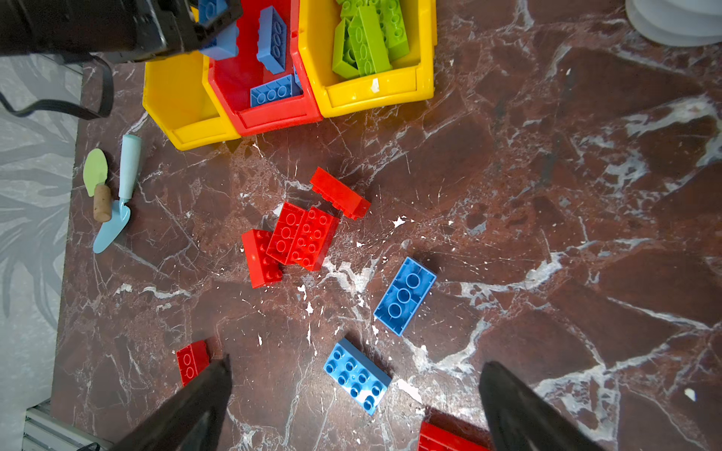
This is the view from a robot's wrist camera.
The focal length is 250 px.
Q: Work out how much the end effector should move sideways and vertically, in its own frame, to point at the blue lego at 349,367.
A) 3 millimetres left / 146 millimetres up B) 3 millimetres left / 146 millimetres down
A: B
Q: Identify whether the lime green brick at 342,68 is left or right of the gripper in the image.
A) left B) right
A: A
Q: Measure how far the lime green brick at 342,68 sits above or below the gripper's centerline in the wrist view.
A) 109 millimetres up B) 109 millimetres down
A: A
